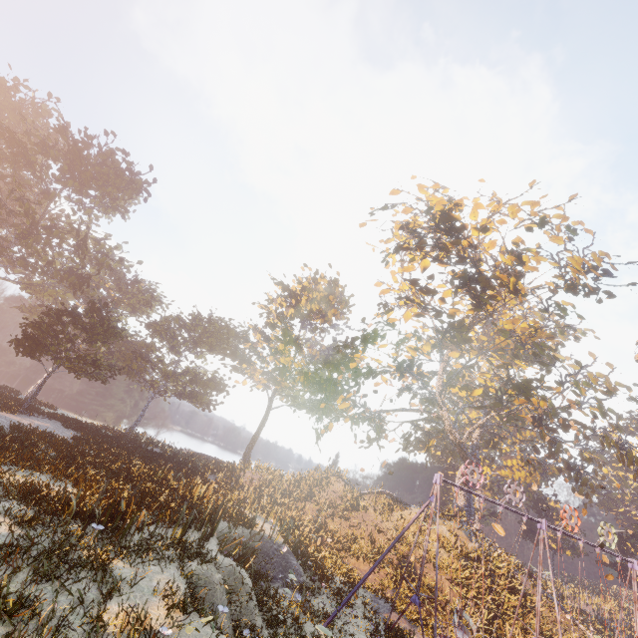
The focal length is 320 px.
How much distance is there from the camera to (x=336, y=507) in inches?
1003

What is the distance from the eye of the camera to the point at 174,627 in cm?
599

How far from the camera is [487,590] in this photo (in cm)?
1847

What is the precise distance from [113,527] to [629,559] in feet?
76.5

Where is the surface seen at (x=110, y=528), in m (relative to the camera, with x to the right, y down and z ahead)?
(-5.98, 6.01, 9.14)

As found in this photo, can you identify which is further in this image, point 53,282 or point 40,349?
point 53,282

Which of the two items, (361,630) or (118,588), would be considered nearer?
(118,588)

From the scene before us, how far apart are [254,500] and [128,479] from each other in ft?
28.5

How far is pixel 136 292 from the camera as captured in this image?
48281 millimetres

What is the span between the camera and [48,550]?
6.53 metres

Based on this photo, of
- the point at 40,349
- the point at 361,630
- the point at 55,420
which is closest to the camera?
the point at 361,630

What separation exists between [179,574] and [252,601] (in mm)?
2920

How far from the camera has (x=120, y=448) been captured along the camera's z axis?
2177cm

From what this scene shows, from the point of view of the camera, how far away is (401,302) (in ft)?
92.9

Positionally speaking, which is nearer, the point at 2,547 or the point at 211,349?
the point at 2,547

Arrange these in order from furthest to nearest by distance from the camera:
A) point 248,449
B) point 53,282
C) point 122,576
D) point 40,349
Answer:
point 248,449
point 53,282
point 40,349
point 122,576

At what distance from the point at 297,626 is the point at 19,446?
1191 cm

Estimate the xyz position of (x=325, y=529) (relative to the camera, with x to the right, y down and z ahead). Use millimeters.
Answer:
(473, 15398, 23297)

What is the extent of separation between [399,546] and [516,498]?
1041 cm

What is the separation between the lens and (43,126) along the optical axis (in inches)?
1791

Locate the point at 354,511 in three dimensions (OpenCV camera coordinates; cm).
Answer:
(276, 1503, 2486)

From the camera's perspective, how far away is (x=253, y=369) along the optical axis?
45.2 metres

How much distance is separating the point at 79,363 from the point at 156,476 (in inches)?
474
